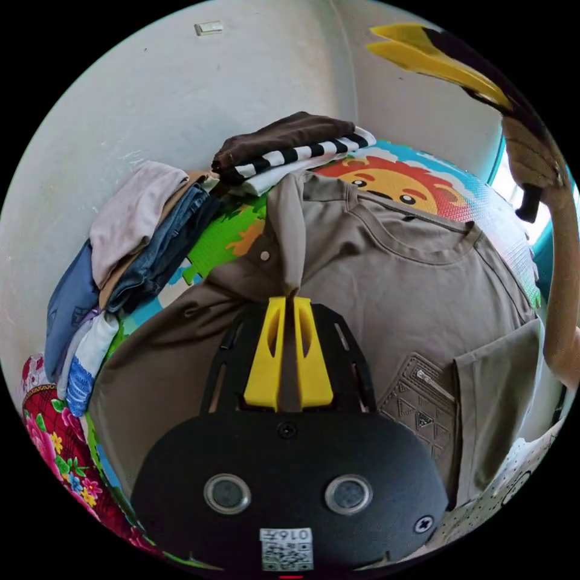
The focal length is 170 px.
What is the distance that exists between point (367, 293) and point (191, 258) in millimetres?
359

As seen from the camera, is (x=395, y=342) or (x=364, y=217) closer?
(x=395, y=342)

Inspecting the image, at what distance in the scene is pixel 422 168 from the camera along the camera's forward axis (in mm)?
320

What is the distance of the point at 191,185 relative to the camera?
275 millimetres

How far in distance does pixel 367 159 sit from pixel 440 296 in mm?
462

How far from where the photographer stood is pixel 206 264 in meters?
0.313

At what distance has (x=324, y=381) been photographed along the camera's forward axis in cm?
6.7

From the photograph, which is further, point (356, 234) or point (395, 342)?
point (356, 234)

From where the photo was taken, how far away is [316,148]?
336 mm

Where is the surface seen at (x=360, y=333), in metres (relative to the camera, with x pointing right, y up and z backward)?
(0.078, -0.044, -0.185)

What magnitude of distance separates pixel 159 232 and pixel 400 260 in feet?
1.413

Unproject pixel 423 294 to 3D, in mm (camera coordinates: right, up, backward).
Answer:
(172, 1, -185)

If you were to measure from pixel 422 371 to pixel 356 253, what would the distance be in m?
0.180

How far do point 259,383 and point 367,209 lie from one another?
0.309 meters

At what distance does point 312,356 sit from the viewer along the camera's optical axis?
78 mm

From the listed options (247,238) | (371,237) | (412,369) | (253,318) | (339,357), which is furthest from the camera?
(247,238)

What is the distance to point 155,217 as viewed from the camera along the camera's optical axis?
0.248 meters

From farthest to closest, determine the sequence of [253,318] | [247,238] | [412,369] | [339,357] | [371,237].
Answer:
[247,238], [371,237], [412,369], [253,318], [339,357]

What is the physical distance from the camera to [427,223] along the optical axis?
0.231 m

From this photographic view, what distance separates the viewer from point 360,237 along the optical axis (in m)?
0.244

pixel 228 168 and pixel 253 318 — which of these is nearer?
pixel 253 318

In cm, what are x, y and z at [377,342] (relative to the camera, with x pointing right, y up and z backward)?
(9.6, -5.4, -17.6)

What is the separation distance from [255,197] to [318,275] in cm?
30.6
